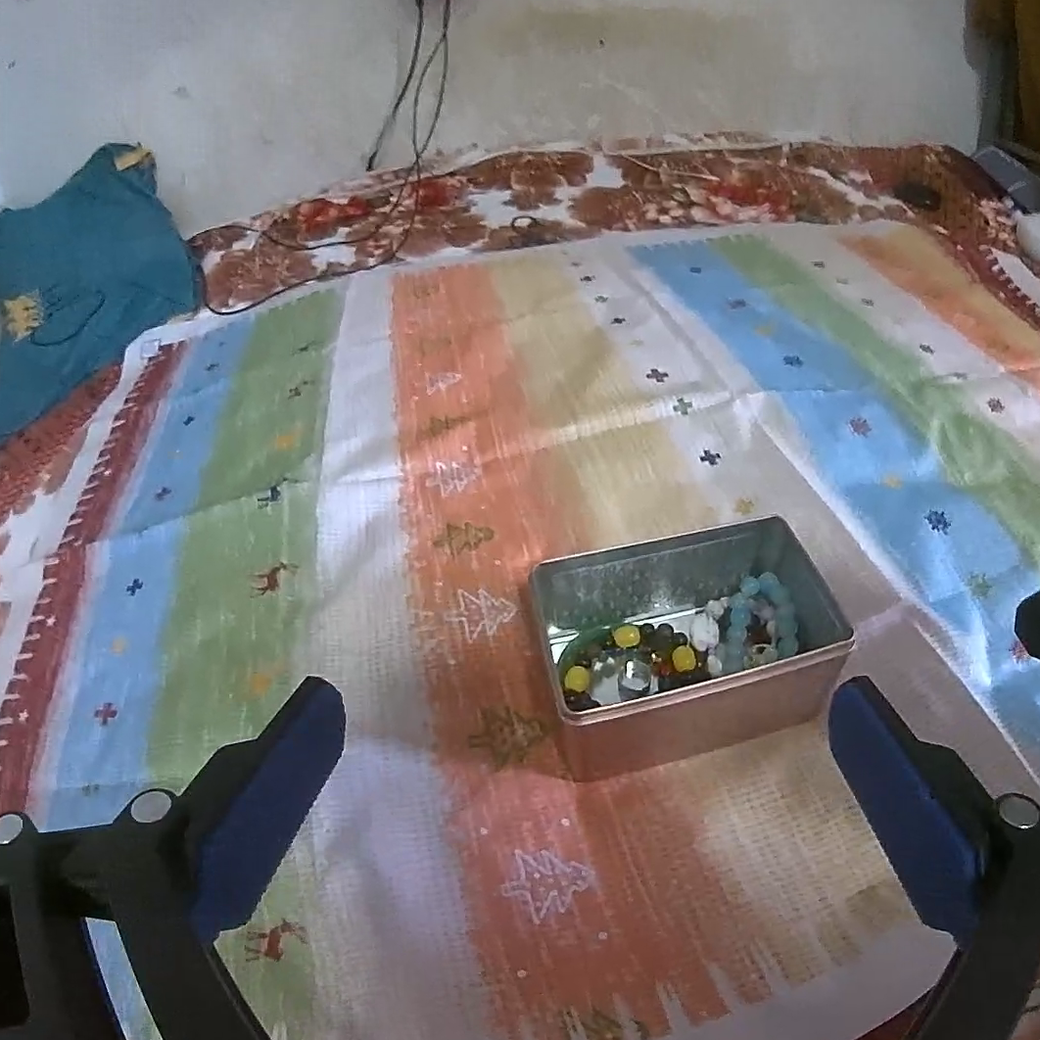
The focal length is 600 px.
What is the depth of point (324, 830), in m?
0.246
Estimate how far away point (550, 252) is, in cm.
75.9
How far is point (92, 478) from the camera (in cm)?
46.9
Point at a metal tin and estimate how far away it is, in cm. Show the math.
Position in the image: (659, 581)
Opposite edges: (674, 537), (719, 748)
Size in pixels = sqrt((719 - 674)**2 + (748 - 537)**2) = 216 px
Physical size ~ 11.1 cm
Depth = focal length * physical size / size in pixels = 600 * 11.1 / 216 = 30.8 cm
